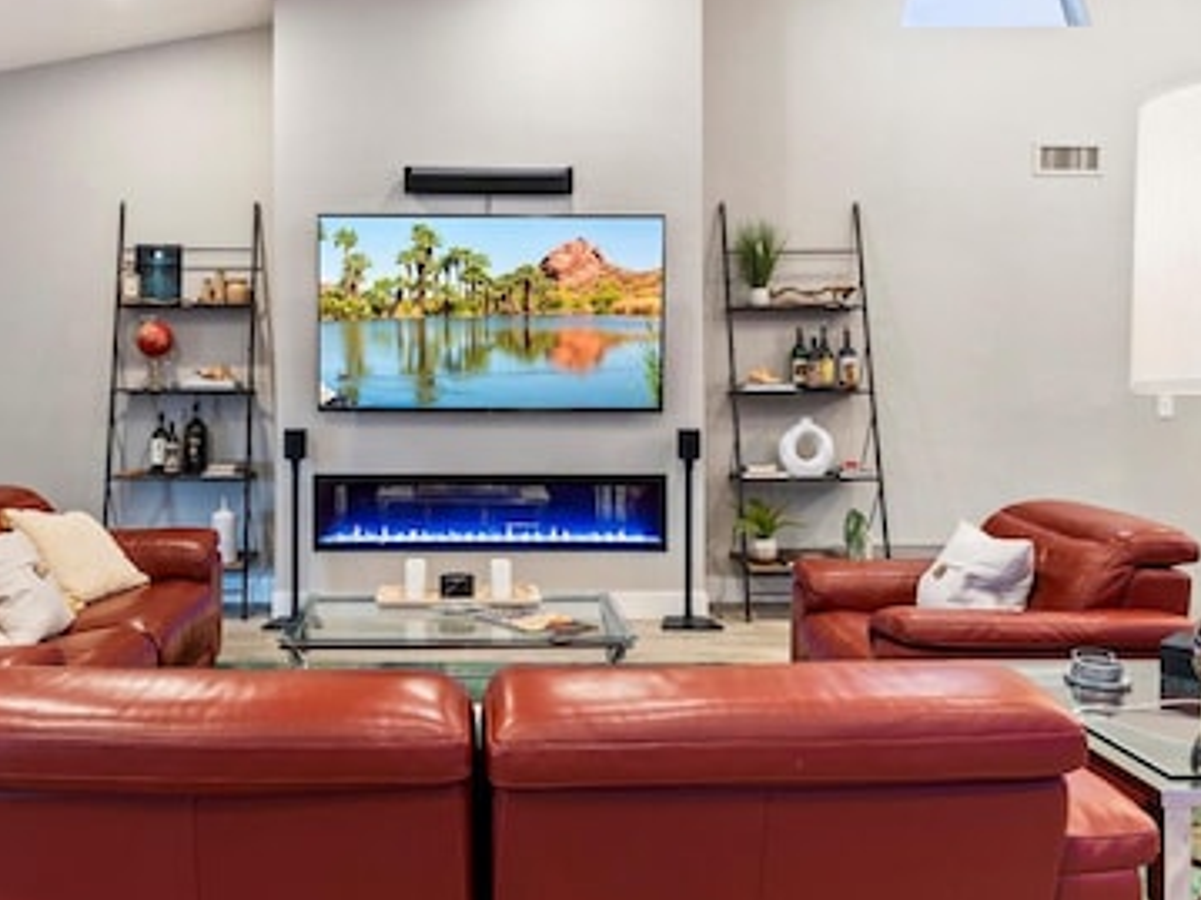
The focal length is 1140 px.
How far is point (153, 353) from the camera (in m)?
6.113
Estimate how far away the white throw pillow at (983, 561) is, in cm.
355.3
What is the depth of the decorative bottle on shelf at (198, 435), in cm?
609.4
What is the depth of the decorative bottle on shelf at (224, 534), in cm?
601.0
